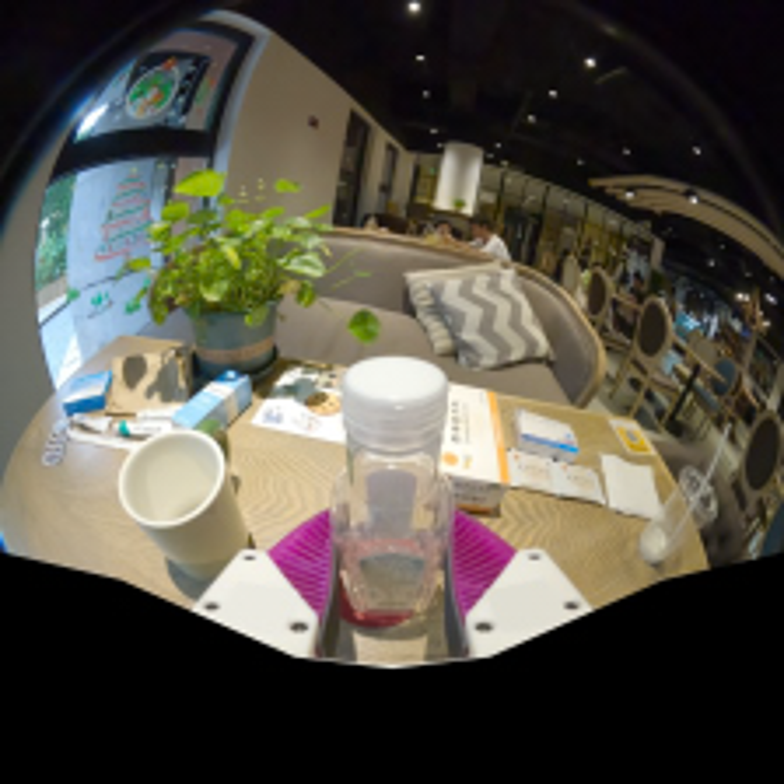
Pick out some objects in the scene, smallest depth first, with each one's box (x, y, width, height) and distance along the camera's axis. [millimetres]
- white cup: [119, 430, 129, 151]; 191 mm
- white and orange box: [441, 385, 70, 129]; 282 mm
- potted green plant: [119, 168, 259, 210]; 287 mm
- blue and white box: [172, 371, 80, 59]; 318 mm
- white paper: [602, 455, 60, 67]; 328 mm
- blue and white box: [514, 410, 64, 52]; 371 mm
- white paper: [252, 368, 94, 76]; 376 mm
- chevron pillow: [430, 273, 123, 98]; 1041 mm
- gray sofa: [144, 231, 462, 175]; 1272 mm
- wooden chair: [588, 266, 42, 88]; 2160 mm
- wooden chair: [560, 256, 21, 42]; 3081 mm

